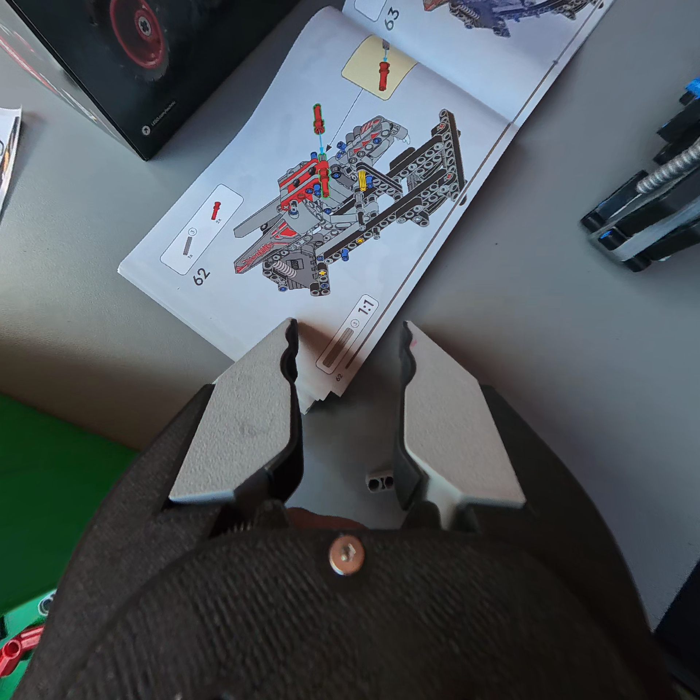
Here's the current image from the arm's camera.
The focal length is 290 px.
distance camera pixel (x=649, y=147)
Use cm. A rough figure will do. 18 cm
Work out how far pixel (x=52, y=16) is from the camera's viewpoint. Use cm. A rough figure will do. 10 cm
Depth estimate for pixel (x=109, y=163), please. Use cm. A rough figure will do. 16 cm
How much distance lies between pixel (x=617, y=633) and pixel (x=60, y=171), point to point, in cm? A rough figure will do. 27 cm
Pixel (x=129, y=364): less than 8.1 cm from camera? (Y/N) N
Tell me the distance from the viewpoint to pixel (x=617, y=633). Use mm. 45 mm
